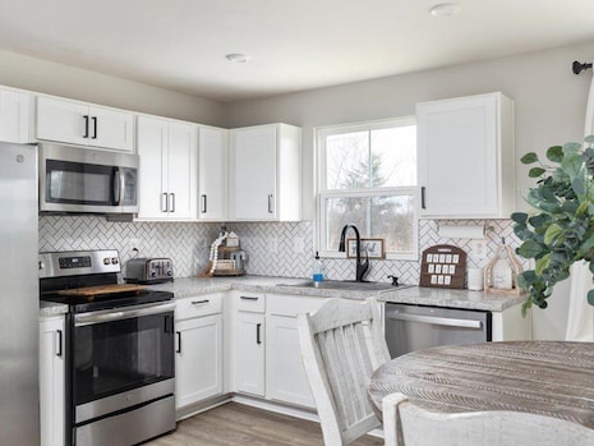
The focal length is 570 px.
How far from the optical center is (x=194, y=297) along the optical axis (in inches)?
151

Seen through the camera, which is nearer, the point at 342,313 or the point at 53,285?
the point at 342,313

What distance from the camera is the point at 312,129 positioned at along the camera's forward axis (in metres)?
4.63

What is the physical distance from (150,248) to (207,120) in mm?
1313

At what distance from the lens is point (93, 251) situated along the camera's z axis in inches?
149

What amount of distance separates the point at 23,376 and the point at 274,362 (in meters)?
1.74

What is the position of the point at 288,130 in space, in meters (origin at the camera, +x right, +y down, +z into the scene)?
(-0.07, -0.73, 4.51)

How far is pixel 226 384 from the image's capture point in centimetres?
409

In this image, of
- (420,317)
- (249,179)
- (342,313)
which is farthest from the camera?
(249,179)

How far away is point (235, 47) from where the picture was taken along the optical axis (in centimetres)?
352

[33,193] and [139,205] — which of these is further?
[139,205]

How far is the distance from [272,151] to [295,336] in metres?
1.46

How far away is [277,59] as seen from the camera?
3773 millimetres

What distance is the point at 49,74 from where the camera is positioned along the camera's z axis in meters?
3.70

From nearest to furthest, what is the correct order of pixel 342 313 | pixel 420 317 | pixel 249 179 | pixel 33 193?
pixel 342 313
pixel 33 193
pixel 420 317
pixel 249 179

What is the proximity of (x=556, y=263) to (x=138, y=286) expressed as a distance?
2771 mm

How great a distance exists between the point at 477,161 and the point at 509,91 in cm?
59

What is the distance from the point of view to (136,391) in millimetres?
3318

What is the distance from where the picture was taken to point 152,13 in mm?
2920

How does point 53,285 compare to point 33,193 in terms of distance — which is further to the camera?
point 53,285

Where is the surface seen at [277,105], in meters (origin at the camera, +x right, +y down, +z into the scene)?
(-0.17, -0.99, 4.83)

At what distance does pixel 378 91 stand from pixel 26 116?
2468mm

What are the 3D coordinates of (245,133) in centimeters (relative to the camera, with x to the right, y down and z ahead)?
(-42, -72, 458)
